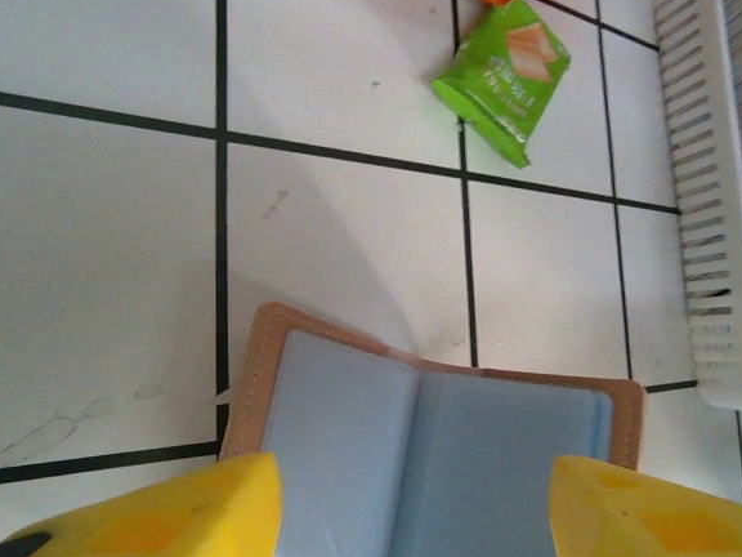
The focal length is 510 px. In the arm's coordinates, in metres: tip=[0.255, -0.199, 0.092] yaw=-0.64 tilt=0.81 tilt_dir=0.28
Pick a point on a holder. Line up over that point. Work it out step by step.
Holder: at (434, 448)
Going straight down, the gripper lands at: (305, 444)
Offset right in the image ≈ 0.041 m
Offset up in the image ≈ -0.003 m
Image right, in the arm's axes = (cos(yaw), sin(yaw)) = (cos(-0.64), sin(-0.64)) = (0.802, -0.597)
Image up, in the arm's axes = (-sin(yaw), cos(yaw)) = (0.597, 0.802)
Move = offset right × image right + offset up × image up = 0.041 × (0.802, -0.597) + (-0.003) × (0.597, 0.802) = (0.031, -0.027) m
New position = tip + move = (0.255, -0.199) + (0.031, -0.027) = (0.286, -0.226) m
Distance to move = √(0.031² + (-0.027)²) = 0.041 m
Already lined up (within 0.02 m)? 0.041 ≥ 0.02, so no
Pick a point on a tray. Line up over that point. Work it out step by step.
Tray: at (698, 175)
Going straight down, the gripper lands at: (305, 444)
Offset right in the image ≈ 0.229 m
Offset up in the image ≈ 0.127 m
Image right, in the arm's axes = (cos(yaw), sin(yaw)) = (cos(-0.64), sin(-0.64)) = (0.802, -0.597)
Image up, in the arm's axes = (-sin(yaw), cos(yaw)) = (0.597, 0.802)
Move = offset right × image right + offset up × image up = 0.229 × (0.802, -0.597) + 0.127 × (0.597, 0.802) = (0.259, -0.035) m
New position = tip + move = (0.255, -0.199) + (0.259, -0.035) = (0.514, -0.234) m
Distance to move = √(0.259² + (-0.035)²) = 0.261 m
Already lined up (within 0.02 m)? 0.261 ≥ 0.02, so no
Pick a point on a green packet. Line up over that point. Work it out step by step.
Green packet: at (501, 76)
Going straight down, the gripper lands at: (305, 444)
Offset right in the image ≈ 0.086 m
Offset up in the image ≈ 0.141 m
Image right, in the arm's axes = (cos(yaw), sin(yaw)) = (cos(-0.64), sin(-0.64)) = (0.802, -0.597)
Image up, in the arm's axes = (-sin(yaw), cos(yaw)) = (0.597, 0.802)
Move = offset right × image right + offset up × image up = 0.086 × (0.802, -0.597) + 0.141 × (0.597, 0.802) = (0.153, 0.062) m
New position = tip + move = (0.255, -0.199) + (0.153, 0.062) = (0.408, -0.137) m
Distance to move = √(0.153² + 0.062²) = 0.165 m
Already lined up (within 0.02 m)? 0.165 ≥ 0.02, so no
